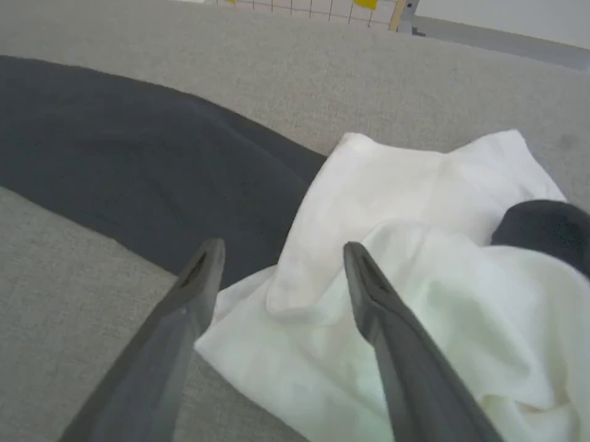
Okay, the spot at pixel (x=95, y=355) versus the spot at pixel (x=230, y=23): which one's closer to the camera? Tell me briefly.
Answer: The spot at pixel (x=95, y=355).
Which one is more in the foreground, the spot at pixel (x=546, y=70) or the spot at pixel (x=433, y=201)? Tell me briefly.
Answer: The spot at pixel (x=433, y=201), by the look of it.
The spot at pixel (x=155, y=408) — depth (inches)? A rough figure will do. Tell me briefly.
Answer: I'd estimate 2 inches.
